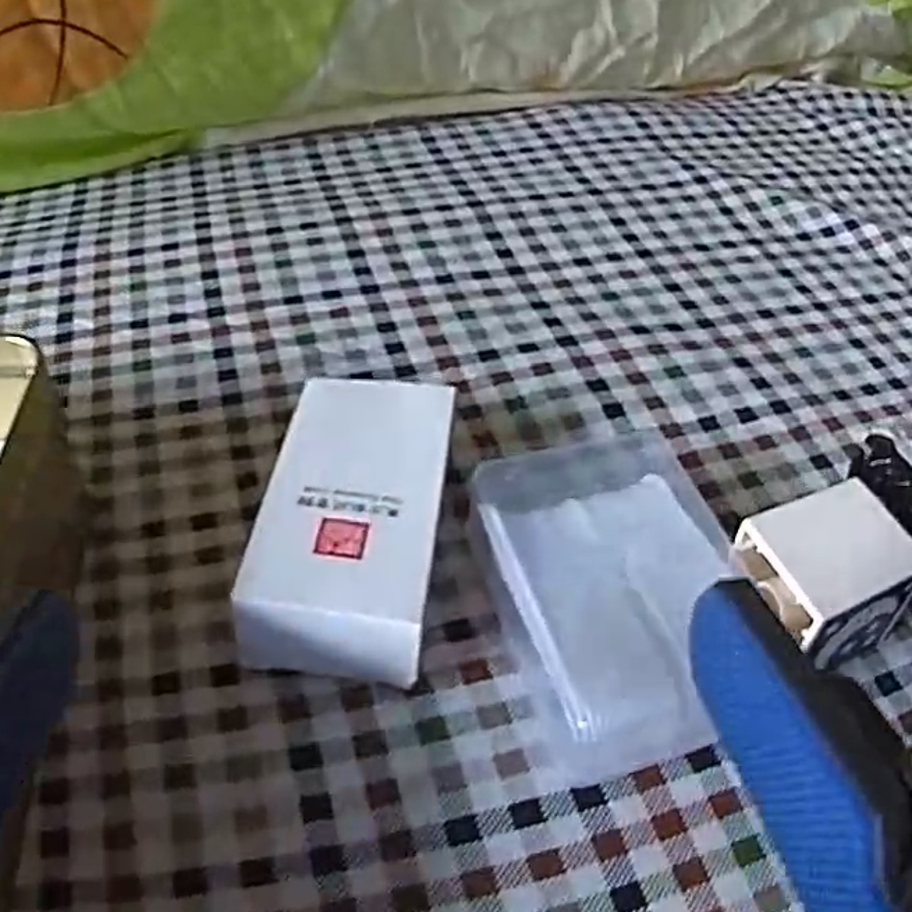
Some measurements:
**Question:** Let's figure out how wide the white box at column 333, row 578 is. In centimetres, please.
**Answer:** Approximately 3.9 cm.

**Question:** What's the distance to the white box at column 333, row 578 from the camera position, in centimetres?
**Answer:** Somewhere near 17.3 cm.

